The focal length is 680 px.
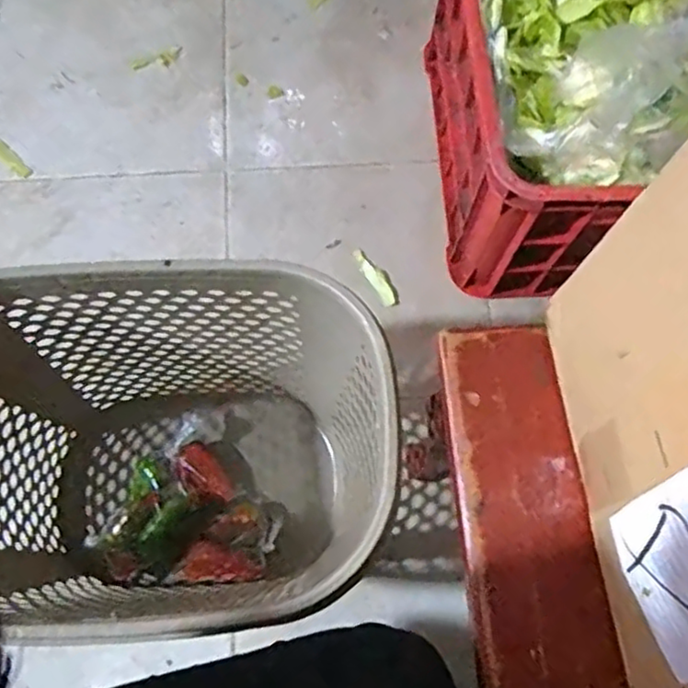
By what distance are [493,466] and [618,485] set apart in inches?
4.94

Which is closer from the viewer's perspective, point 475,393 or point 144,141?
point 475,393

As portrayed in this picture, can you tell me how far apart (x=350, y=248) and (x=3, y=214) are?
21.64 inches

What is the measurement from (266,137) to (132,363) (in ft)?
1.590

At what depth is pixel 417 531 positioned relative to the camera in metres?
0.924

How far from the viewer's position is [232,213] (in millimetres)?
1088

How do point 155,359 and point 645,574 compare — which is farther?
point 155,359

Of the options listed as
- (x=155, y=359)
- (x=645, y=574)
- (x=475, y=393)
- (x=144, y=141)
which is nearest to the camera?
(x=645, y=574)

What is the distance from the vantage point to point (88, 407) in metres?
0.897

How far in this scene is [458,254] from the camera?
1006 millimetres

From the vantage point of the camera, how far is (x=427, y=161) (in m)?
1.091

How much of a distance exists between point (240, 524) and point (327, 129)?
651mm

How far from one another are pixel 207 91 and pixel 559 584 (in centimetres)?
94.8

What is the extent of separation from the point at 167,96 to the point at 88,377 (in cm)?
53.3

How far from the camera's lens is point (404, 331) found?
1013 mm

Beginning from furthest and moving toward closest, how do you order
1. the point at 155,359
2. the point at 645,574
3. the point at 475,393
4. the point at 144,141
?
the point at 144,141, the point at 155,359, the point at 475,393, the point at 645,574

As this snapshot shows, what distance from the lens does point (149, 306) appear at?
68.7cm

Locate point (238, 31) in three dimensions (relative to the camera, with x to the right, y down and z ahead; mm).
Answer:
(-184, -545, 1179)

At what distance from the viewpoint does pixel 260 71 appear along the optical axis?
115.5 cm

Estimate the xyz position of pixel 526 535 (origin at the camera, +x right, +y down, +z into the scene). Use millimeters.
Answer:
(143, 150, 528)

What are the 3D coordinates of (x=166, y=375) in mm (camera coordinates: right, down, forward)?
(-230, 41, 872)

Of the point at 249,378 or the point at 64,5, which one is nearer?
the point at 249,378

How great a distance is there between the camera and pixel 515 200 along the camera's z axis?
2.602 ft
